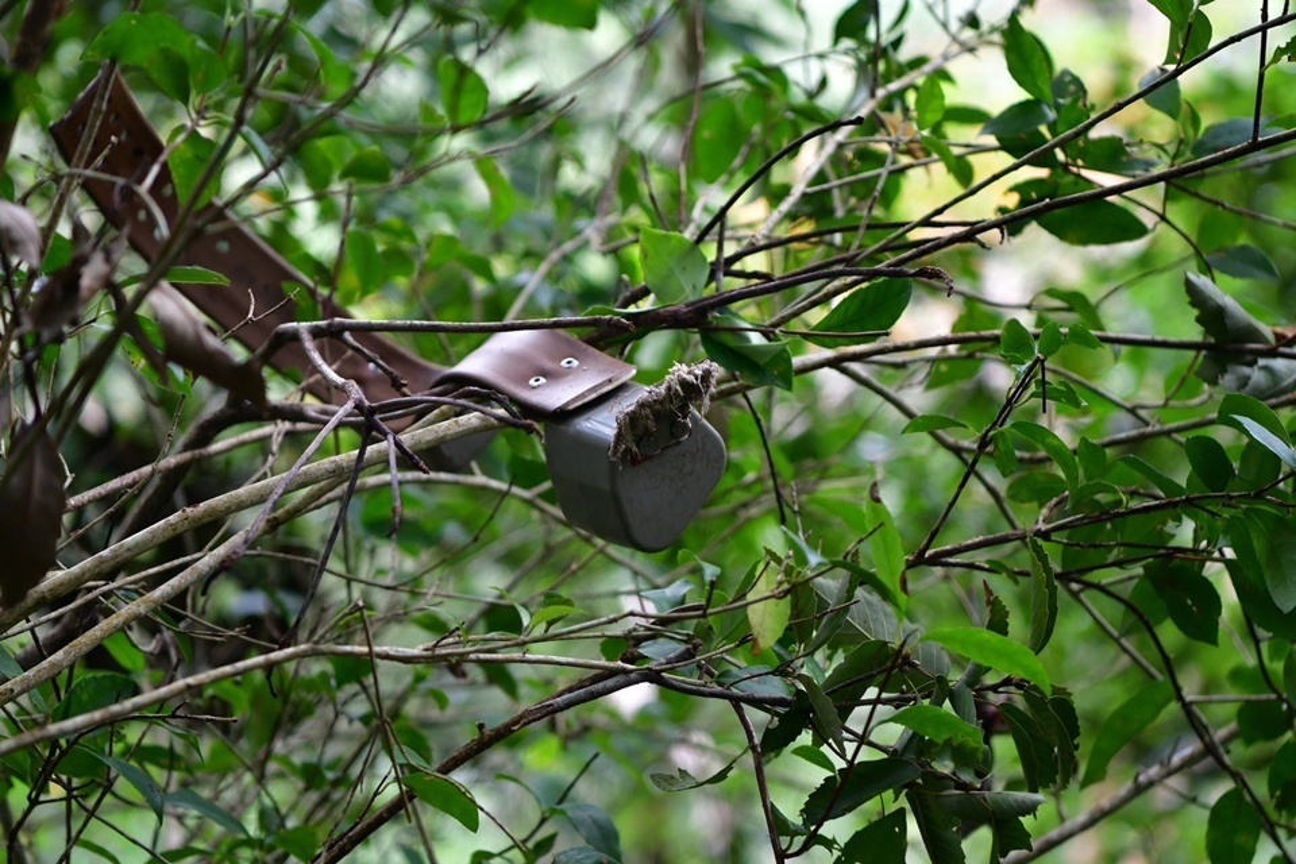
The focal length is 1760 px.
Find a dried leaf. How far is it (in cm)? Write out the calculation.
Location: (201, 346)
Edge pixels: (149, 293), (259, 404)
Size in pixels = sqrt((259 - 149)**2 + (404 - 293)**2) = 156 px
Physical size ~ 4.6 cm
Distance from the camera = focal length * physical size / size in pixels = 1760 * 4.6 / 156 = 51.9 cm
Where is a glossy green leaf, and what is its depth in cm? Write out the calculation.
Location: (992, 652)
Edge pixels: (932, 631), (1048, 675)
Size in pixels = sqrt((1048 - 932)**2 + (675 - 631)**2) = 124 px
Physical size ~ 4.1 cm
Distance from the camera = focal length * physical size / size in pixels = 1760 * 4.1 / 124 = 58.2 cm
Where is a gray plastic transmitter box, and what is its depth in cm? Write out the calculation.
Location: (637, 479)
Edge pixels: (546, 458), (717, 482)
Size in pixels = sqrt((717 - 546)**2 + (482 - 458)**2) = 173 px
Physical size ~ 6.2 cm
Distance from the camera = focal length * physical size / size in pixels = 1760 * 6.2 / 173 = 63.1 cm
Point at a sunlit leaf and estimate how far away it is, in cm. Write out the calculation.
Location: (1126, 726)
Edge pixels: (1080, 783), (1165, 681)
Size in pixels = sqrt((1165 - 1080)**2 + (783 - 681)**2) = 133 px
Physical size ~ 5.9 cm
Distance from the camera = focal length * physical size / size in pixels = 1760 * 5.9 / 133 = 78.1 cm
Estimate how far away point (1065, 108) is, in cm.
75.3
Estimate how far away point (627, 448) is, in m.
0.61
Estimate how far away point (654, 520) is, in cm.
63.1
